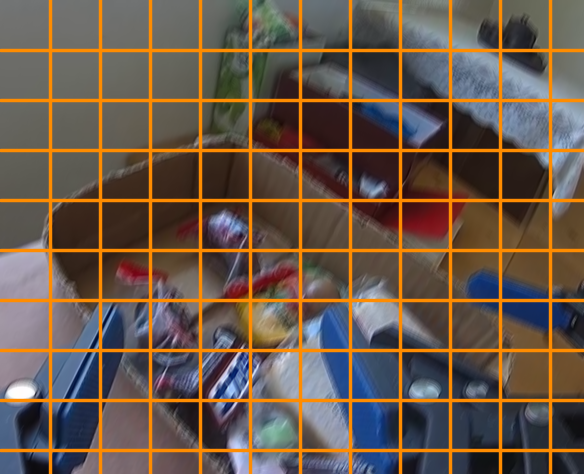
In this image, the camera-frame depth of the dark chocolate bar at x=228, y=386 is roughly 19.7 cm.
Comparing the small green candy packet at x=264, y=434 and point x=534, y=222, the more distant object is point x=534, y=222.
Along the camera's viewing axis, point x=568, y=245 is 98.6 cm out.
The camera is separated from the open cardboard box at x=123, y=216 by 27.0 cm.
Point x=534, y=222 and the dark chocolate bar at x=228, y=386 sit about 109.2 cm from each other.
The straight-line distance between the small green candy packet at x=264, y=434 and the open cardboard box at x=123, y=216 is 17.5 cm.
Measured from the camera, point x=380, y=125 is 69.6 cm away.
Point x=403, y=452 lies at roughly 7.3 cm from the camera.
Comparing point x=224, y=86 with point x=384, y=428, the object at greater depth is point x=224, y=86.
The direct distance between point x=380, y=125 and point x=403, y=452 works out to 67.9 cm.
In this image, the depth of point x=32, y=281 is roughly 24.2 cm.
